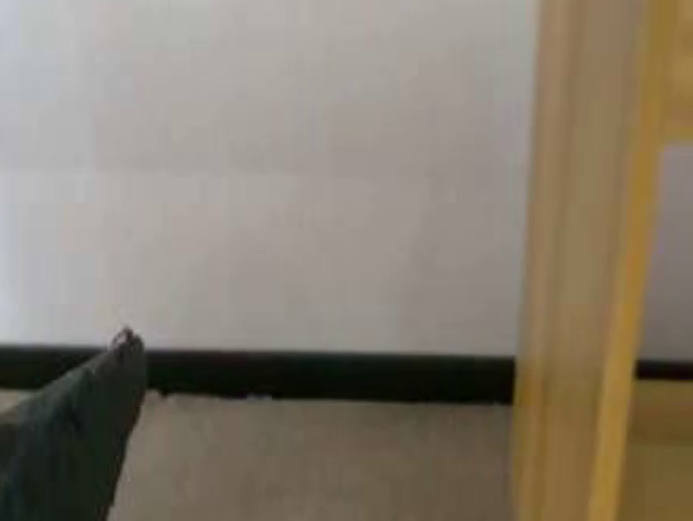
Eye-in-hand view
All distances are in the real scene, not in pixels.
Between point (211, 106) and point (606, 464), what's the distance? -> Approx. 0.615 m.
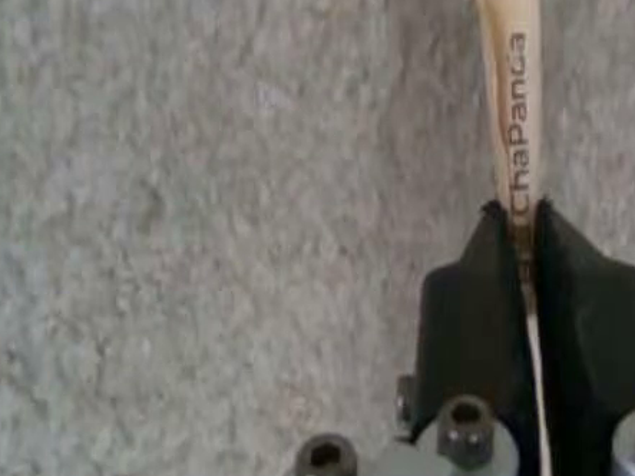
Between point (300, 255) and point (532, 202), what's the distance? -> Approx. 0.045 m.
